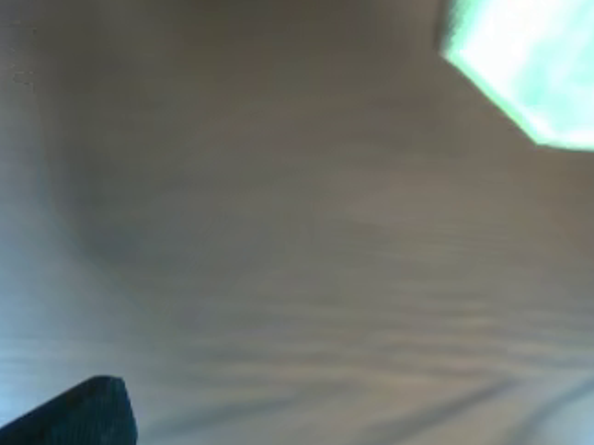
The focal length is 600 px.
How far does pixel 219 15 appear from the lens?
0.225 meters

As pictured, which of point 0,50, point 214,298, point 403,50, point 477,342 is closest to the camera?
point 0,50

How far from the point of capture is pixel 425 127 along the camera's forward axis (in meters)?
0.262

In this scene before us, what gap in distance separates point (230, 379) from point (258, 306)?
1.16 inches

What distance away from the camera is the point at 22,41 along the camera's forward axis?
0.204 metres

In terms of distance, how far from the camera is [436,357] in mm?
275

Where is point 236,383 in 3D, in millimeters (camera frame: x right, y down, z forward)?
(-22, 62, 241)

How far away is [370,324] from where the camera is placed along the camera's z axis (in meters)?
0.261

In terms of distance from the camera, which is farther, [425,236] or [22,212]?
[425,236]

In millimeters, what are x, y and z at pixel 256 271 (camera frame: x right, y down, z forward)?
(-14, 19, 240)

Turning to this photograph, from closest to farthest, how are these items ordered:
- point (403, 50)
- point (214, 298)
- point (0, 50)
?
1. point (0, 50)
2. point (214, 298)
3. point (403, 50)

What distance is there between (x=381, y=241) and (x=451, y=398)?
0.284 ft

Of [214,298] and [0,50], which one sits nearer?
[0,50]

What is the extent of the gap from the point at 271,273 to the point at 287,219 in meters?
0.022

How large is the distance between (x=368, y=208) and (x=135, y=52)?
109 millimetres

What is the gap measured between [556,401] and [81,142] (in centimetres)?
26.2

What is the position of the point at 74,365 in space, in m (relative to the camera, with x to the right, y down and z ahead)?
(-0.074, 0.048, 0.219)

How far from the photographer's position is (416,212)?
26.5 cm

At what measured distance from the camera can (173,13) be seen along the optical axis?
0.719 feet

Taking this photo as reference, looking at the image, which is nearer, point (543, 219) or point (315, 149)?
point (315, 149)

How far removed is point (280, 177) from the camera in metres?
0.239

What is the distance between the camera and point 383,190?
0.257m
